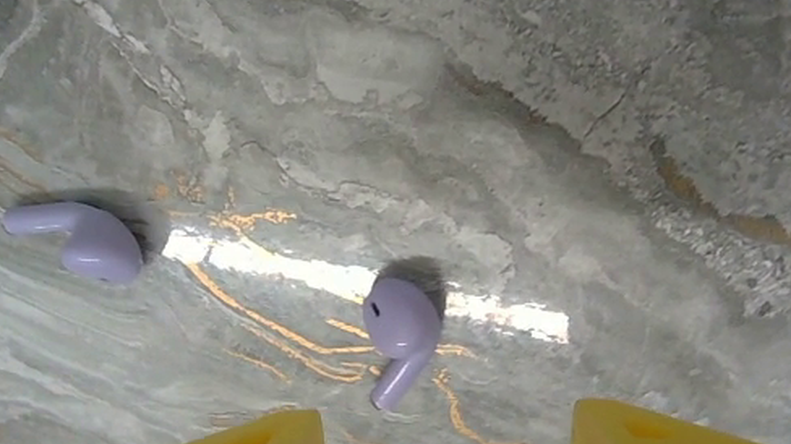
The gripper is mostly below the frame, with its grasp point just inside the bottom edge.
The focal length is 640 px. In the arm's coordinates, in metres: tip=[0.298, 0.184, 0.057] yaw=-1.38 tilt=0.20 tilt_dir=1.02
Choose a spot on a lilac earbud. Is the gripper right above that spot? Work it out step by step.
Lilac earbud: pixel (101, 250)
Spot straight below the gripper: (476, 296)
Gap right in the image: about -0.078 m
Gap up in the image: about 0.013 m
Image right, in the arm's axes = (cos(yaw), sin(yaw)) = (cos(-1.38), sin(-1.38)) = (0.190, -0.982)
Image up, in the arm's axes = (-sin(yaw), cos(yaw)) = (0.982, 0.190)
Move = gap right * image right + gap up * image up = -0.078 * (0.190, -0.982) + 0.013 * (0.982, 0.190) = (-0.002, 0.079) m
Target = tip + move = (0.298, 0.184) + (-0.002, 0.079) = (0.296, 0.263) m
Length of the move = sqrt((-0.002)^2 + 0.079^2) = 0.079 m
Lined up (within 0.02 m)? 0.079 >= 0.02, so no
